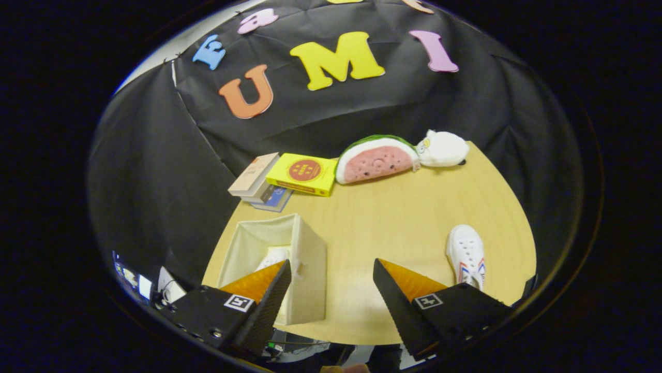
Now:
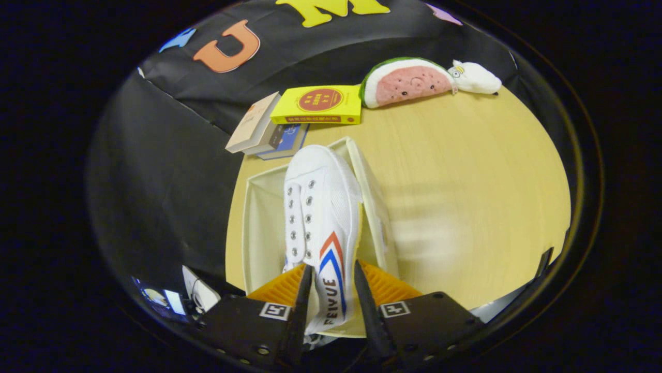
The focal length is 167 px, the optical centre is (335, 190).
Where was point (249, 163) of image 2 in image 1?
[243, 207]
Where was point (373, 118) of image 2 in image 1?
[340, 193]
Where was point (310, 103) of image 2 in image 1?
[296, 172]
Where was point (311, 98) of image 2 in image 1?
[298, 167]
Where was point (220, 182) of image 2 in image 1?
[216, 213]
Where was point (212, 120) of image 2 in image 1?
[222, 157]
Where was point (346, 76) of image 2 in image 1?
[334, 145]
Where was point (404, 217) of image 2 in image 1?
[335, 271]
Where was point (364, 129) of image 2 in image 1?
[330, 201]
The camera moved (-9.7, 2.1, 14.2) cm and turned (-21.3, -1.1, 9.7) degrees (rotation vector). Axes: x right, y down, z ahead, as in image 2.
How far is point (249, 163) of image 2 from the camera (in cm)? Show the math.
Same point in image 1: (243, 207)
Lens distortion: too large to triangulate
Depth by eye ≈ 59.0 cm
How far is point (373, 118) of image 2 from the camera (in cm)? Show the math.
Same point in image 1: (340, 193)
Lens distortion: too large to triangulate
Depth by eye ≈ 42.5 cm
